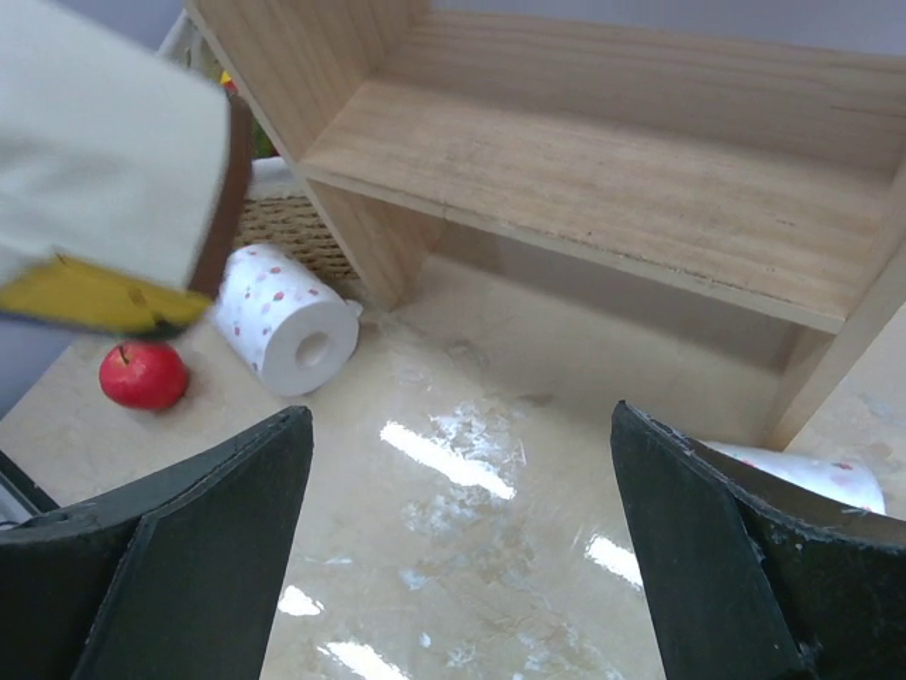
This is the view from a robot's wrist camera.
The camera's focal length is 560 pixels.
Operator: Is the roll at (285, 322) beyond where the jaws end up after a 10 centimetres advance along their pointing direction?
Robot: Yes
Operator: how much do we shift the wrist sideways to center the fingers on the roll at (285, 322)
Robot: 15.8 centimetres to the left.
